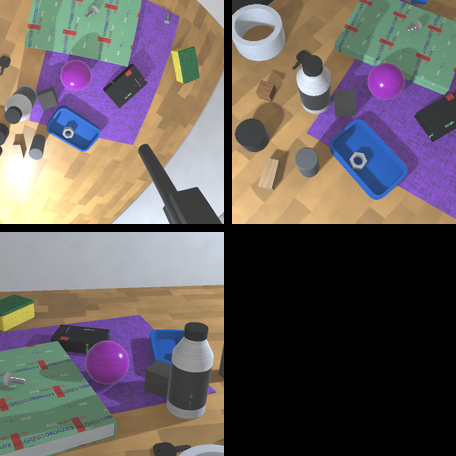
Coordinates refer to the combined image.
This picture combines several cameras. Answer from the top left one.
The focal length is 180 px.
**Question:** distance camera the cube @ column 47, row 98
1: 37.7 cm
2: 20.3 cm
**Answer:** 1

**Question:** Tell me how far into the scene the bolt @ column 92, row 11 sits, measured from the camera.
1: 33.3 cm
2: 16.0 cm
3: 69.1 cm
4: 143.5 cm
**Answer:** 1

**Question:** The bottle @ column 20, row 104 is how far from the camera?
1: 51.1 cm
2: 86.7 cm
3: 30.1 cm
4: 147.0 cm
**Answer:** 3

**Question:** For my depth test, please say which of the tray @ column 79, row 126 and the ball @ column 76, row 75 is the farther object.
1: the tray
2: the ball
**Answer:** 1

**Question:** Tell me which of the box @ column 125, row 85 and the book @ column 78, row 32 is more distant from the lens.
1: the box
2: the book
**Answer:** 1

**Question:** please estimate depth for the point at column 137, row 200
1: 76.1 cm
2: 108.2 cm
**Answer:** 1

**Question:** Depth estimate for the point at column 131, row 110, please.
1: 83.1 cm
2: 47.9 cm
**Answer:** 2

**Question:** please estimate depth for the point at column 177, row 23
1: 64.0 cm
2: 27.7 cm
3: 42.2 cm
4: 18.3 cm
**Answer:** 3

